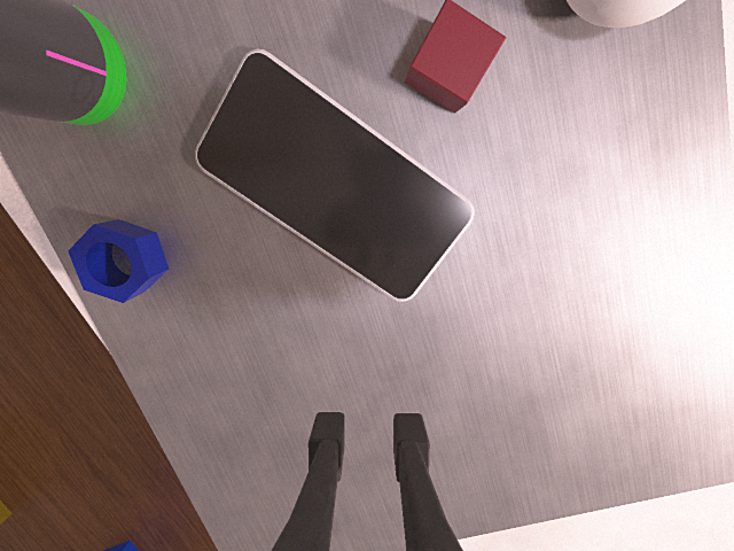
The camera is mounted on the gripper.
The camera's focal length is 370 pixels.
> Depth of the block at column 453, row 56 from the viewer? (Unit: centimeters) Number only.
16.0
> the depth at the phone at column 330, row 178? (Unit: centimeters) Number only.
19.7
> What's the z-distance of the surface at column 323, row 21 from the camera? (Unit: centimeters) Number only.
18.5
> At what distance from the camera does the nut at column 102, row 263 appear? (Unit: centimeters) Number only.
21.3
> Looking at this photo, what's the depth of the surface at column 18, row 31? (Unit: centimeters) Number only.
13.6
